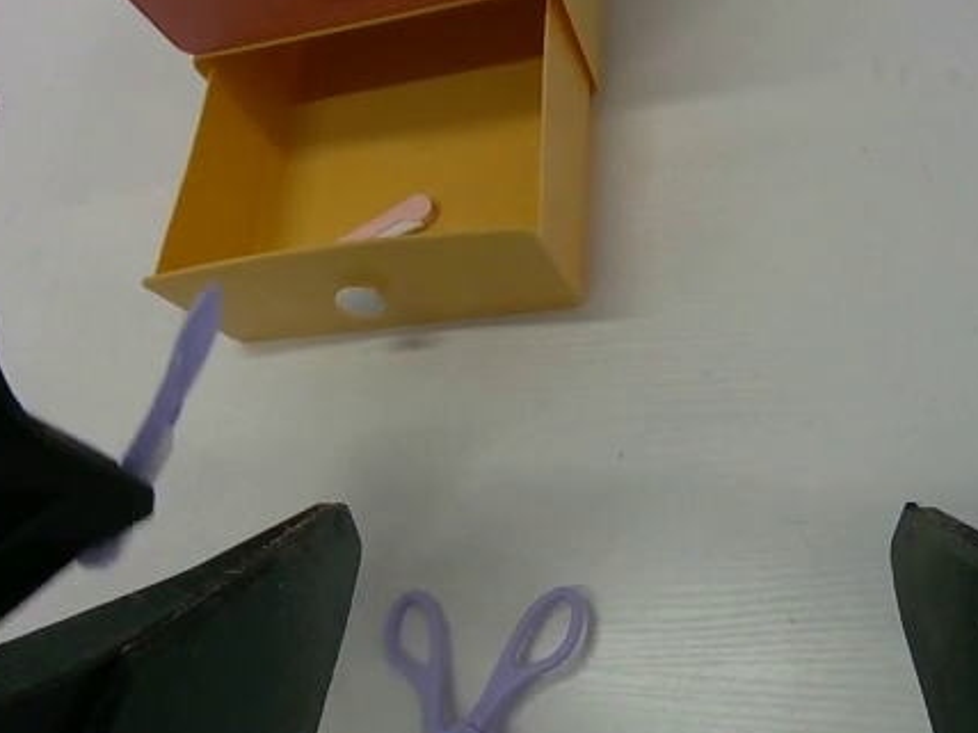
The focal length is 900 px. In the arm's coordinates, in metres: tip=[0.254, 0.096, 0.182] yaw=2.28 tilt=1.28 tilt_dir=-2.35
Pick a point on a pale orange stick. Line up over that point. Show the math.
Pale orange stick: pixel (387, 218)
Going straight down, the gripper lands at: (764, 668)
Error right in the picture ≈ -0.172 m
Error up in the picture ≈ 0.220 m
Picture right, in the arm's axes = (cos(yaw), sin(yaw)) = (cos(2.28), sin(2.28)) = (-0.651, 0.759)
Picture up, in the arm's axes = (-sin(yaw), cos(yaw)) = (-0.759, -0.651)
Move = error right × picture right + error up × picture up = -0.172 × (-0.651, 0.759) + 0.220 × (-0.759, -0.651) = (-0.055, -0.274) m
New position = tip + move = (0.254, 0.096) + (-0.055, -0.274) = (0.199, -0.178) m
Length of the move = √((-0.055)² + (-0.274)²) = 0.279 m
Lined up before the move (within 0.02 m)? 0.279 ≥ 0.02, so no
